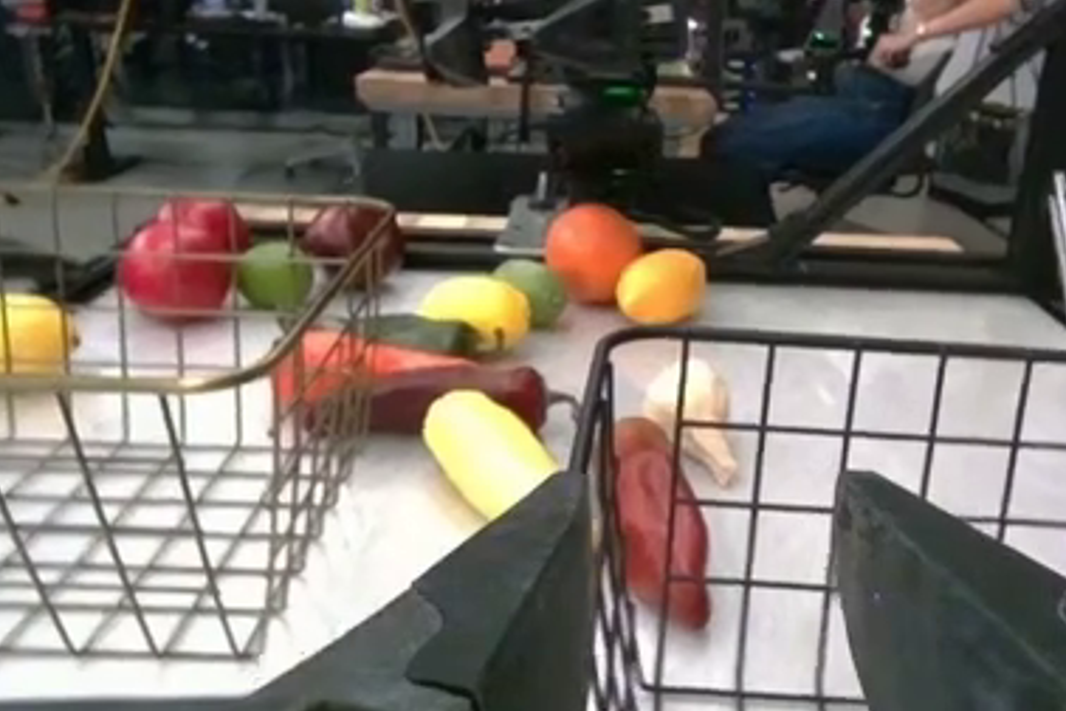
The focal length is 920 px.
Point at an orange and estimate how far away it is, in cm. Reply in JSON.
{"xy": [593, 238], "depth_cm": 67.2}
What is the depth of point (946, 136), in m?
0.737
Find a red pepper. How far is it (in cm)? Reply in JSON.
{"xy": [661, 523], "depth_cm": 36.6}
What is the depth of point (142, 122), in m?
4.358
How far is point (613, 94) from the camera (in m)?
0.690
